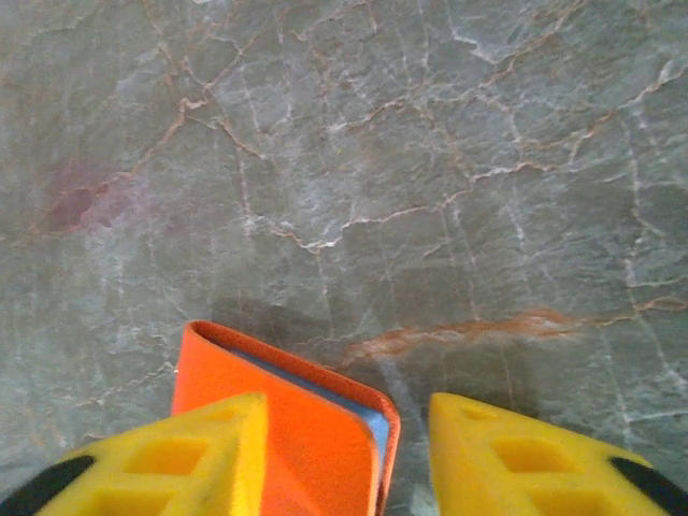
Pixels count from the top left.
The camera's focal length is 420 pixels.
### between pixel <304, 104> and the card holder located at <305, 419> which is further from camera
Pixel <304, 104>

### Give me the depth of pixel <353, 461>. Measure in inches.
3.3 inches

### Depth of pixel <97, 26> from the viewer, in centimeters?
17.9 centimeters

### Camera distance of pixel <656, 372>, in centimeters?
7.3 centimeters

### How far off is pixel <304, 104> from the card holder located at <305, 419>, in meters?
0.081 meters

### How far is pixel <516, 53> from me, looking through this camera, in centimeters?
8.6 centimeters

